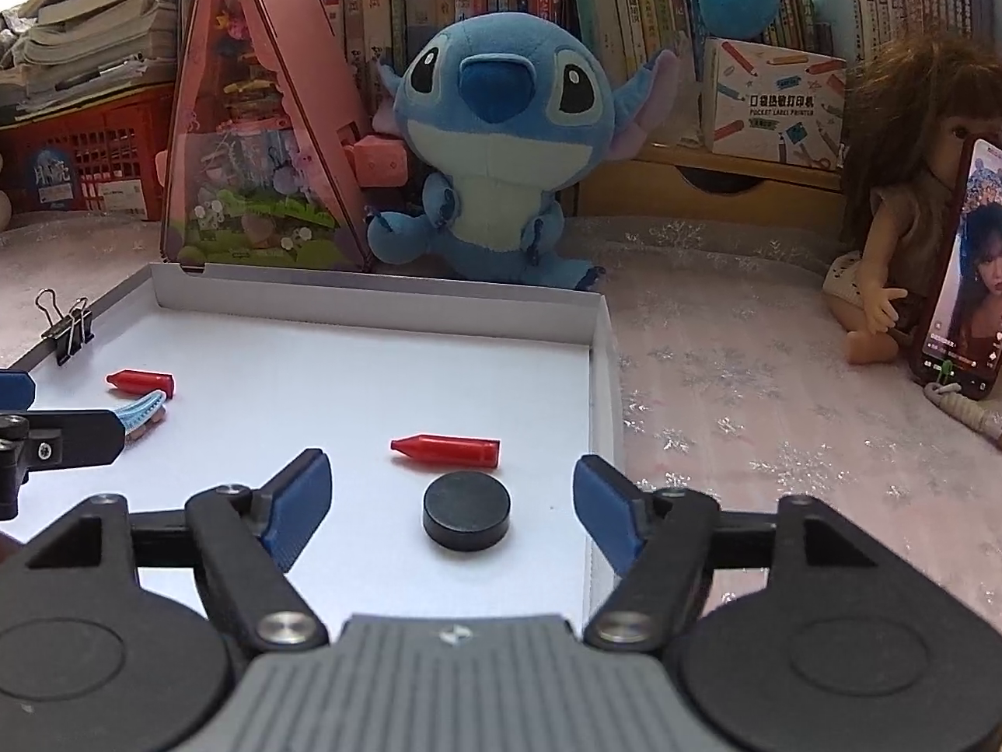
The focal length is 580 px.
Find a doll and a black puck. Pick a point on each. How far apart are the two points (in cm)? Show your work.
Doll: at (932, 216), depth ≈ 29.8 cm
Black puck: at (467, 512), depth ≈ 20.4 cm
Difference in the image plane ≈ 35.7 cm
Depth difference = 29.8 − 20.4 = 9.4 cm
Straight-line distance = √(difference in the image plane² + depth difference²) = √(35.7² + 9.4²) = 36.9 cm
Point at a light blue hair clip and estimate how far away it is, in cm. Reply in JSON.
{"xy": [143, 414], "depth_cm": 24.7}
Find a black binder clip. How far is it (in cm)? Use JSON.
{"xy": [69, 325], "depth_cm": 28.0}
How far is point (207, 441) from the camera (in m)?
0.25
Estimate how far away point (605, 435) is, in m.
0.23
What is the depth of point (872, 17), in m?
0.33
